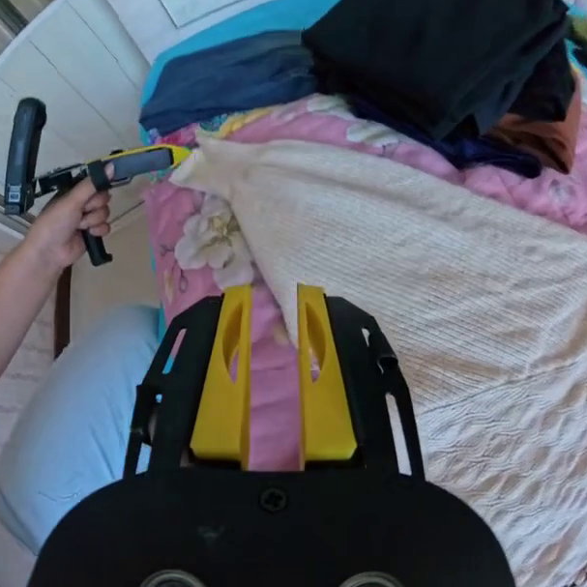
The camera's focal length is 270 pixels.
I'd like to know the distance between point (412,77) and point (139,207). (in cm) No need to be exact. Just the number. 135
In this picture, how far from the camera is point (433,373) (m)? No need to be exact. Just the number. 0.19
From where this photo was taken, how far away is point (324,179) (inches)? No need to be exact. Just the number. 10
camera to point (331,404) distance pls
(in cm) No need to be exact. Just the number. 7
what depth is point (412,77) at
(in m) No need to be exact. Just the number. 0.19
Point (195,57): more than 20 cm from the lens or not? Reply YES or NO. YES
